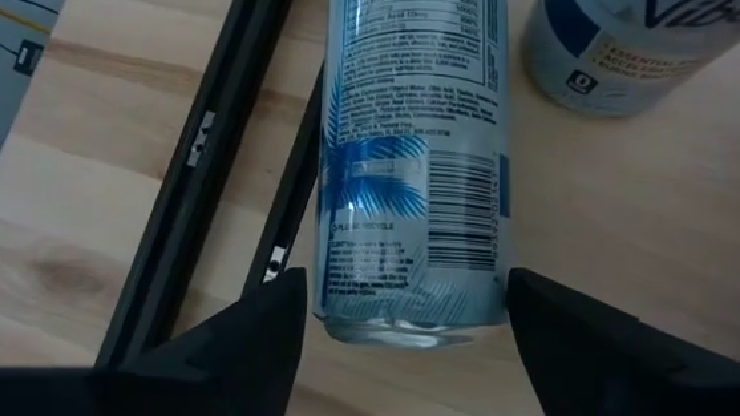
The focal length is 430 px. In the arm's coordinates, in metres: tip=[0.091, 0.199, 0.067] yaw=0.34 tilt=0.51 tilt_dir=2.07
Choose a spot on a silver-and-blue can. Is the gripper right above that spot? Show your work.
Silver-and-blue can: pixel (411, 172)
Going straight down, the gripper lands at: (413, 290)
Error right in the image: about 0.000 m
Error up in the image: about 0.029 m
Image right, in the arm's axes = (cos(yaw), sin(yaw)) = (cos(0.34), sin(0.34)) = (0.943, 0.333)
Image up, in the arm's axes = (-sin(yaw), cos(yaw)) = (-0.333, 0.943)
Move = error right * image right + error up * image up = 0.000 * (0.943, 0.333) + 0.029 * (-0.333, 0.943) = (-0.010, 0.027) m
Target = tip + move = (0.091, 0.199) + (-0.010, 0.027) = (0.081, 0.226) m
Length of the move = sqrt((-0.010)^2 + 0.027^2) = 0.029 m
Lined up (within 0.02 m)? 0.029 >= 0.02, so no
